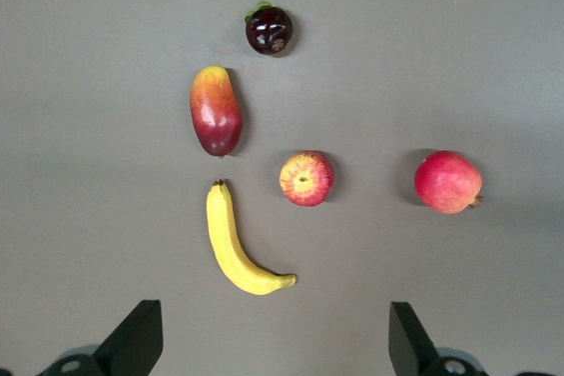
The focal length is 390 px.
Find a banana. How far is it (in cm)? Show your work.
Pixel: (232, 249)
Endpoints: (206, 203), (272, 291)
Size in the image = √((272 - 206)² + (291 - 203)²) = 110 px
Actual size ≈ 16.4 cm
Distance from the camera = focal length × actual size / size in the image = 390 × 16.4 / 110 = 58.1 cm
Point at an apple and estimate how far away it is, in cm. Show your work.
Pixel: (306, 179)
Endpoints: (306, 151), (306, 206)
Size in the image = 206 - 151 = 55 px
Actual size ≈ 7.2 cm
Distance from the camera = focal length × actual size / size in the image = 390 × 7.2 / 55 = 51.1 cm
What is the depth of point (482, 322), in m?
0.56
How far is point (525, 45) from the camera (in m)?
0.48
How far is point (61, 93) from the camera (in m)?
0.60
